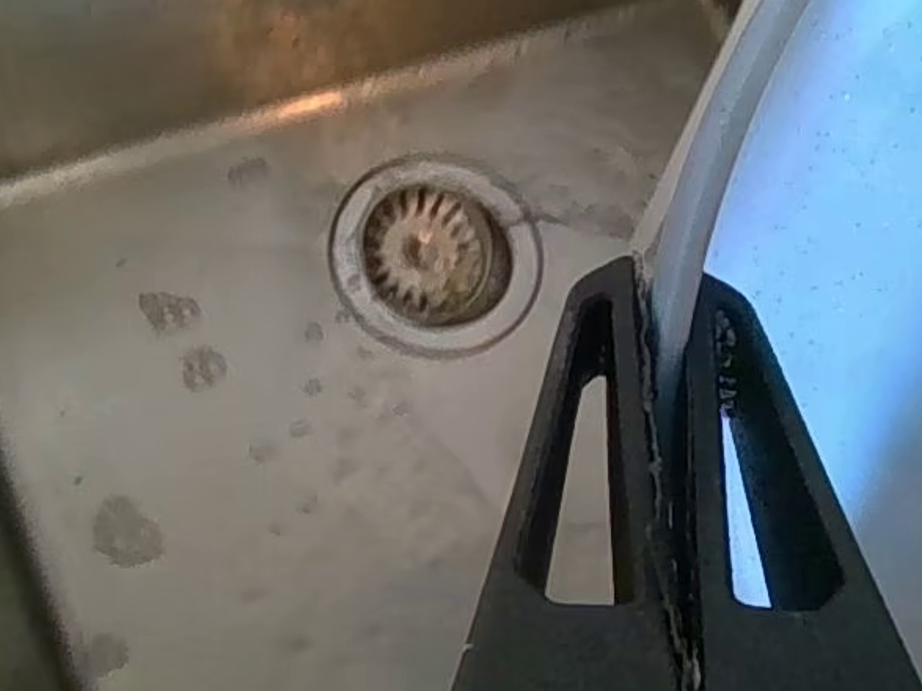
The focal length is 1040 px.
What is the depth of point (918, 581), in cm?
18.2
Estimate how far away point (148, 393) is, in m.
0.516
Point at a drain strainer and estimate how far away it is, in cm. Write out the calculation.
Location: (435, 237)
Opposite edges: (330, 256), (539, 256)
Apparent size = 539 - 330 = 209 px
True size ≈ 11.8 cm
Depth = focal length × true size / apparent size = 1040 × 11.8 / 209 = 58.7 cm
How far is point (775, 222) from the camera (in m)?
0.151
